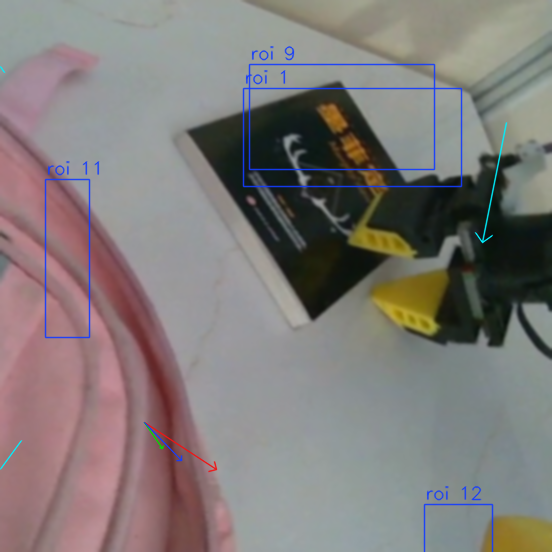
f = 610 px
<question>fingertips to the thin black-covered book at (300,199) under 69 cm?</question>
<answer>Yes.</answer>
